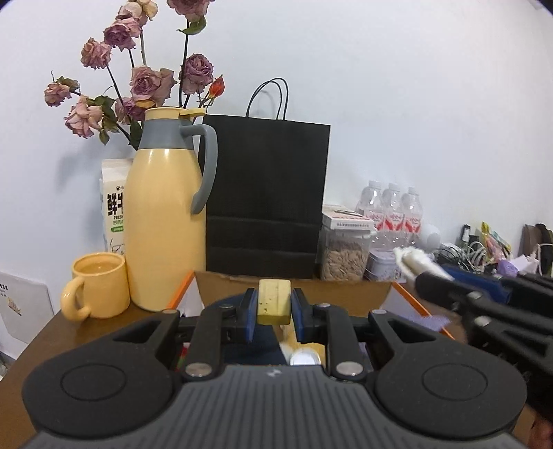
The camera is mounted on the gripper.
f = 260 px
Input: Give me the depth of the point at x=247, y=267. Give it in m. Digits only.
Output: 0.526
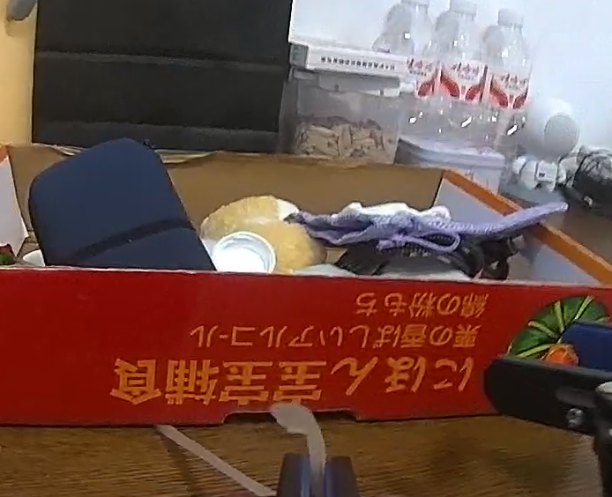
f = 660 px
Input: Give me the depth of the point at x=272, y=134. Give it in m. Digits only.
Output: 0.608
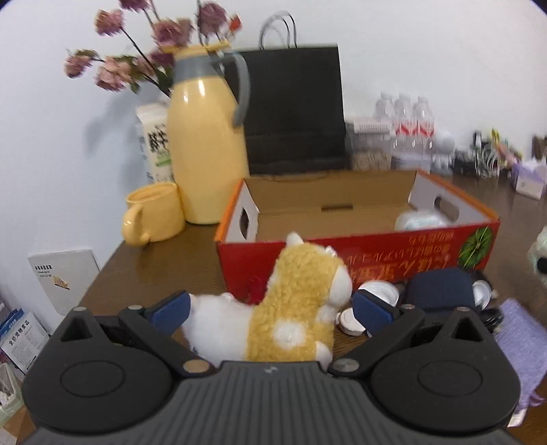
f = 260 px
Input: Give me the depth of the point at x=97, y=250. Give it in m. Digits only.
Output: 0.735
